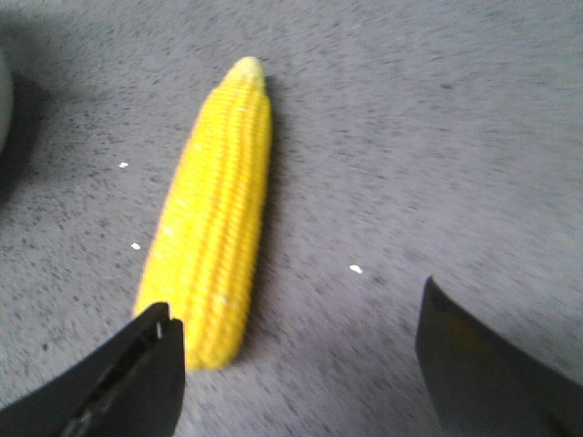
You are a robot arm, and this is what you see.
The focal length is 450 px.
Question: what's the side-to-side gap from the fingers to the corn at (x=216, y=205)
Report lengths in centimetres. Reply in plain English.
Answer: I'd say 3.9 centimeters left.

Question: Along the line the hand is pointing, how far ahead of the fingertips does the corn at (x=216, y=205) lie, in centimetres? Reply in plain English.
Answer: 10.5 centimeters from the fingertips.

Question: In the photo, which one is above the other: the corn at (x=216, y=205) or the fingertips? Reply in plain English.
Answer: In the photo, the corn at (x=216, y=205) is above the fingertips.

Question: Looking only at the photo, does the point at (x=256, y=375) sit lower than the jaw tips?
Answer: Yes.

